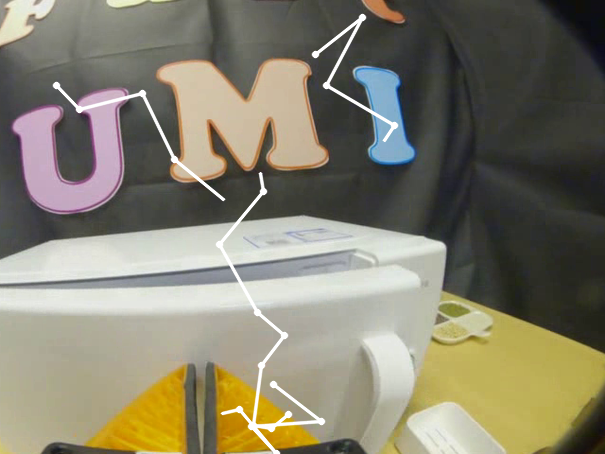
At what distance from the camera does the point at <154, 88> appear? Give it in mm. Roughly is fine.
570
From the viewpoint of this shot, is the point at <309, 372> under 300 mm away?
yes
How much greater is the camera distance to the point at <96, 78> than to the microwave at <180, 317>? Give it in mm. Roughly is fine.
399
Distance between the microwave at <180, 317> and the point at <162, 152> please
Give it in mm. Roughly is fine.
574
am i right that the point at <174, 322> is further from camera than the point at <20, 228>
no
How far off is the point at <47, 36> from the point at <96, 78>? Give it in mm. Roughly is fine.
281
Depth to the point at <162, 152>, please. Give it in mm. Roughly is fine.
596
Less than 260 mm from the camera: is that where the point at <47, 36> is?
no
